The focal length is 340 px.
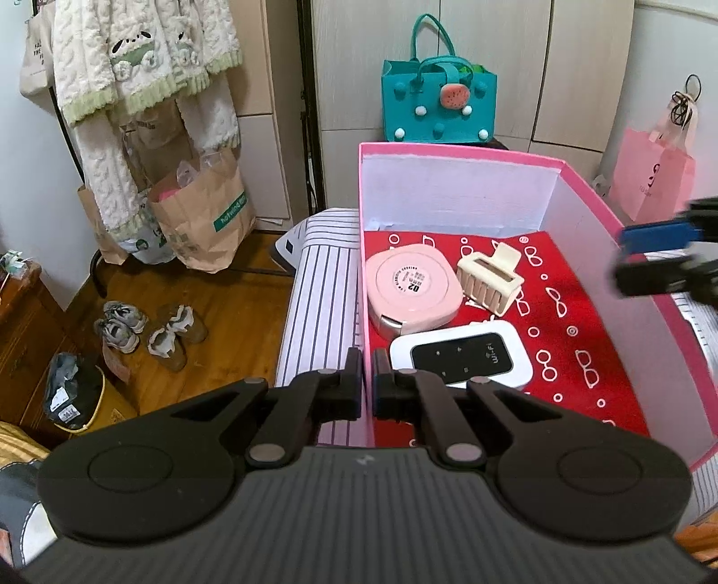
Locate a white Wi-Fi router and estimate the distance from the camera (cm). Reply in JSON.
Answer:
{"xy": [462, 360], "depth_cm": 22.4}

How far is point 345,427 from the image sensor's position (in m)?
0.207

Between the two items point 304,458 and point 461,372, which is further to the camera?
point 461,372

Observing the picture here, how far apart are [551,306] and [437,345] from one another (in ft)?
0.380

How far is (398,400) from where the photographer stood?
96 millimetres

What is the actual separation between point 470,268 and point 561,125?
3.452 ft

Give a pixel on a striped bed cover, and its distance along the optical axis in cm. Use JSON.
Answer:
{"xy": [323, 292], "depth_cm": 29.9}

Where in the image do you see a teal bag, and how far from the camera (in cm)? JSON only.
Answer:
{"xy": [437, 103], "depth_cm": 76.2}

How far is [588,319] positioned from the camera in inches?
9.51

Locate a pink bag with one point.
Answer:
(650, 180)

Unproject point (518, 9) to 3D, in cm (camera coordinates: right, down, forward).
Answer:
(45.7, -79.5, 67.8)

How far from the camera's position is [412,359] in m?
0.228

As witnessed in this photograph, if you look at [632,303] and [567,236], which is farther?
[567,236]

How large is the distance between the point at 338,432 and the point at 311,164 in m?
1.024

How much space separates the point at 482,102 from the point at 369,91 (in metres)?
0.343

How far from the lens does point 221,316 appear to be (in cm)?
113.0

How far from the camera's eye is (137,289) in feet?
3.994

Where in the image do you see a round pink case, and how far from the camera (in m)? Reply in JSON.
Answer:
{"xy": [413, 292], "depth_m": 0.253}

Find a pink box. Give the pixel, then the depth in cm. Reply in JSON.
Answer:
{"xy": [457, 151], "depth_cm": 28.3}

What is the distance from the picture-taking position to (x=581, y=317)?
245 mm

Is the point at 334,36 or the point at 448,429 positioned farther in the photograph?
the point at 334,36

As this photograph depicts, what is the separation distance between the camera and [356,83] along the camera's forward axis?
880 millimetres

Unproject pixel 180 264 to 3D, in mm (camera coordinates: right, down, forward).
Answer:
(-817, -52, 1324)
